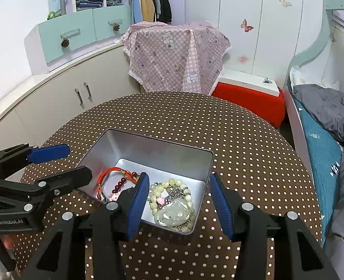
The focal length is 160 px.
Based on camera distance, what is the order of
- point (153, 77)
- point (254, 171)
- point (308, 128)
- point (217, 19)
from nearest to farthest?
point (254, 171), point (308, 128), point (153, 77), point (217, 19)

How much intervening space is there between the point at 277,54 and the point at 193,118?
1443 millimetres

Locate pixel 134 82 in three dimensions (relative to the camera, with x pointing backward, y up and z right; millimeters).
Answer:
(-1132, 435, -294)

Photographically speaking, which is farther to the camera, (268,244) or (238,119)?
(238,119)

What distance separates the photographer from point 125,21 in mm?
884

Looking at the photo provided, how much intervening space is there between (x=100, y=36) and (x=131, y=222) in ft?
3.617

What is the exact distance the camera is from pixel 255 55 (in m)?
1.208

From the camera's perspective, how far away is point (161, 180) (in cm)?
21.8

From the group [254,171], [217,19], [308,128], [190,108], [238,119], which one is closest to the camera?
[254,171]

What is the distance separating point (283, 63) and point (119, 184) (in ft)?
5.445

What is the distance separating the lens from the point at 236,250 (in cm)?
14.0

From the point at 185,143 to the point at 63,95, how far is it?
721mm

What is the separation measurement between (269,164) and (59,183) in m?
0.282

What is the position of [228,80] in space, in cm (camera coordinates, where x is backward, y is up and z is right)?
(-124.7, 51.8, 48.9)

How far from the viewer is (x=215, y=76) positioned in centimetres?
120.4

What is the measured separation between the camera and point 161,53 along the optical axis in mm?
898

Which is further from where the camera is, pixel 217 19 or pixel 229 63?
pixel 229 63

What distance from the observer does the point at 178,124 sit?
306mm

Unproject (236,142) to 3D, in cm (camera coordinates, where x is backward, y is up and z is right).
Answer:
(-26.4, -0.5, 11.4)

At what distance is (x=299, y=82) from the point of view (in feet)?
3.172

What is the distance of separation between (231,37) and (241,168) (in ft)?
4.873

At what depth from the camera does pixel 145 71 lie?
3.410 ft

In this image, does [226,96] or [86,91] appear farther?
[226,96]
